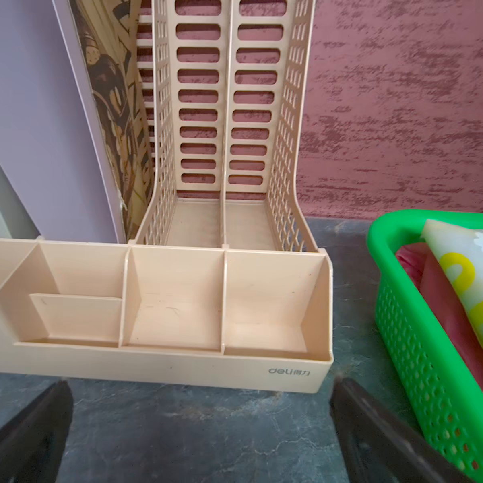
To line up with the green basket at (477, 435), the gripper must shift right.
